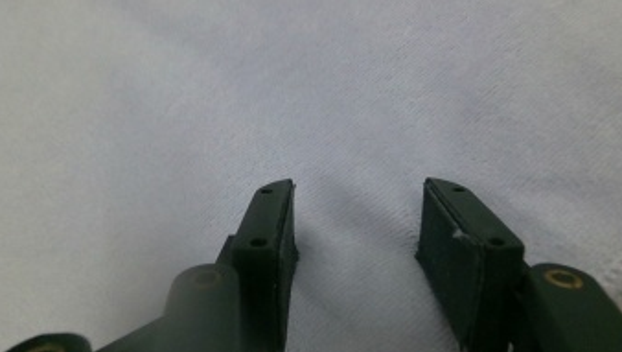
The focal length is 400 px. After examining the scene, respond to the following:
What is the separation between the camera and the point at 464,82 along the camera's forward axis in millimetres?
154

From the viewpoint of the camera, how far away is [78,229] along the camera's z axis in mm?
178

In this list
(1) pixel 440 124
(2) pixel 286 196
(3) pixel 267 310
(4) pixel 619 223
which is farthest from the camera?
(1) pixel 440 124

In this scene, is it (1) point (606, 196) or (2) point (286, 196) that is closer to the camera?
(2) point (286, 196)

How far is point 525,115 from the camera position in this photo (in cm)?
14.3

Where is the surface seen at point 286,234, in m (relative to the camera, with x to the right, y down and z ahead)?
(-0.005, 0.013, 0.088)

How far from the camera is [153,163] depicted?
0.180 meters

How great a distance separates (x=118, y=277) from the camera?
0.164 meters

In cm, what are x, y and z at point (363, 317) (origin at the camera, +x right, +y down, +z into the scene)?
(1.8, 4.8, 13.3)

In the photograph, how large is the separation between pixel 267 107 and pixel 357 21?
0.055 metres

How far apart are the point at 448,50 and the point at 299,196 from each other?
0.084 meters

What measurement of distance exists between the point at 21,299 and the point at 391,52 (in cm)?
18.9

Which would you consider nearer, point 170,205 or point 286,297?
point 286,297

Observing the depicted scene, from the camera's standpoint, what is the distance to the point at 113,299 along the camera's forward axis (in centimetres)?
16.1

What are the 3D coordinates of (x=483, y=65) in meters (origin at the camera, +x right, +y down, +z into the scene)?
(0.067, -0.043, 0.154)

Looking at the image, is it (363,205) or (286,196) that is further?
(363,205)

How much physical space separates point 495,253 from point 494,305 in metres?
0.011

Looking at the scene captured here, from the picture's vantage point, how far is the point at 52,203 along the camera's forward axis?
18.8cm

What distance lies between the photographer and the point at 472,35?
0.160 m

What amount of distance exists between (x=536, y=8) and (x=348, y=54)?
0.076 m

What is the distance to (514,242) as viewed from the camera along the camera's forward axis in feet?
0.233

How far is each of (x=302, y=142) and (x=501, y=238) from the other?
10.2 centimetres

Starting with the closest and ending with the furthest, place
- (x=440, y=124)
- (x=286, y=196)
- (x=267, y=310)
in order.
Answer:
(x=267, y=310)
(x=286, y=196)
(x=440, y=124)
